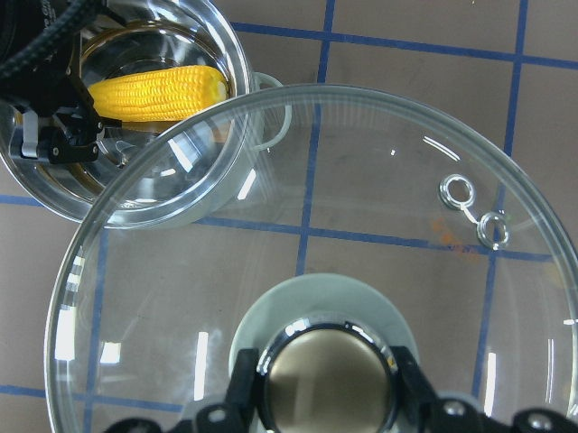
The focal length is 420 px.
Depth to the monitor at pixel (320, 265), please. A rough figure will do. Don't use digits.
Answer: monitor not visible
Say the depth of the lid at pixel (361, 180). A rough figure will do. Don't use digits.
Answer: forty-eight centimetres
